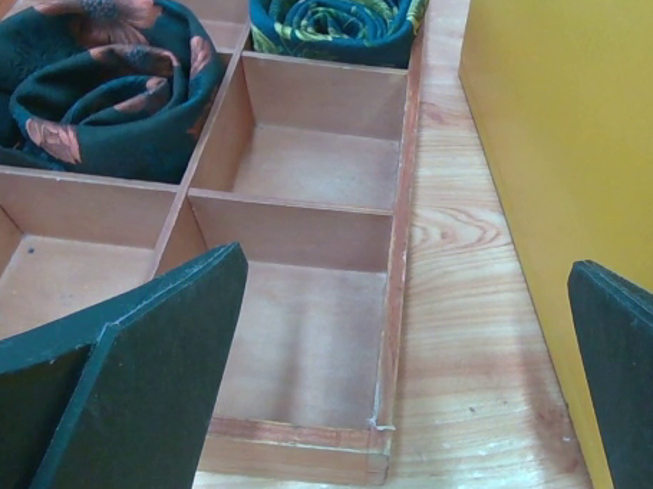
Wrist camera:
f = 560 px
- From the jaws, how far left or right is the brown divided tray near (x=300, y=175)? Measure in cm. Just the number. Positive means right.
= -5.7
